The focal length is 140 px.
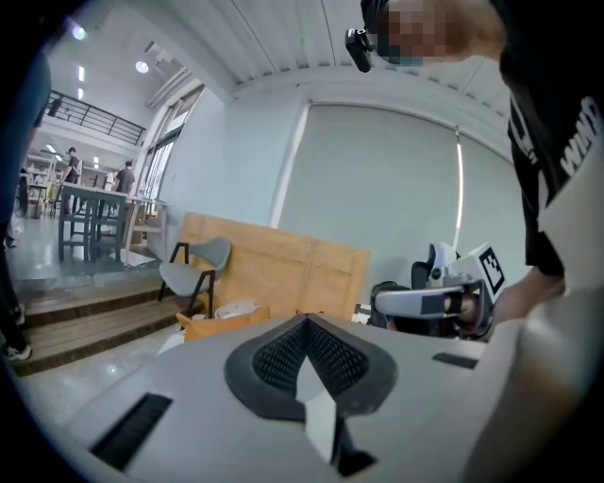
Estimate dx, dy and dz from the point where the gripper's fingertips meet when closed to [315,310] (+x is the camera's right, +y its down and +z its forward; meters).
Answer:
(0.086, 0.495, 0.948)

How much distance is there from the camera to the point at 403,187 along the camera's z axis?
3.588 ft

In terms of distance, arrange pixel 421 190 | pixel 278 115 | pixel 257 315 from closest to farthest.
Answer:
pixel 257 315, pixel 421 190, pixel 278 115

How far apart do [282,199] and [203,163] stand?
4.032 feet

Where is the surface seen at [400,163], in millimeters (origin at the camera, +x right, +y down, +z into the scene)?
(912, -737, 1091)

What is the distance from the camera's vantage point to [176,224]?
1562mm

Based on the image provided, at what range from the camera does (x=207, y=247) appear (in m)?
1.218

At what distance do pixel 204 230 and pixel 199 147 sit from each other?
1.277 meters

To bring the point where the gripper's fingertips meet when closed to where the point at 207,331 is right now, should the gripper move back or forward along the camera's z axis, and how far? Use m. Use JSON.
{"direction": "forward", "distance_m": 0.287}

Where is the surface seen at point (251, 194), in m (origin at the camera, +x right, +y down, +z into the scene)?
(-0.489, -0.440, 1.254)

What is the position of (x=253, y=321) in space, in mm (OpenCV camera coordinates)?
(-211, 334, 533)

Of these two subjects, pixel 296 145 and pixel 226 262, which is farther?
pixel 296 145

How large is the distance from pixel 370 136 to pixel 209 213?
6.113 ft

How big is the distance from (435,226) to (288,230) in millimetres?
1387

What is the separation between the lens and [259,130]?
1261 mm

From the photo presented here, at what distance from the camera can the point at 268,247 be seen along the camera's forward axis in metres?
1.160

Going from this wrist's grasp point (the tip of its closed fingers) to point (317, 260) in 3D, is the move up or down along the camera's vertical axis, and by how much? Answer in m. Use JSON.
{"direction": "down", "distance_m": 0.093}

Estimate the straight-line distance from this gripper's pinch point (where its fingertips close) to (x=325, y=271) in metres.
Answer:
0.973

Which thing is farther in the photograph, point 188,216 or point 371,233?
point 188,216

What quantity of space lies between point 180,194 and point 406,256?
2765mm

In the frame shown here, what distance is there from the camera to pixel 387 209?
1136mm

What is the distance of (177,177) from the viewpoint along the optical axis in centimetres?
161.5

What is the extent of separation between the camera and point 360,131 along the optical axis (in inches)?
46.37

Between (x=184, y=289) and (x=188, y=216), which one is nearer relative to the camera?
(x=184, y=289)

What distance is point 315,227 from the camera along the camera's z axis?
4.233 ft

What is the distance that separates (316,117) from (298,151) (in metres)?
0.490

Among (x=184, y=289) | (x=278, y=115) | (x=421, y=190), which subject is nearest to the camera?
(x=184, y=289)
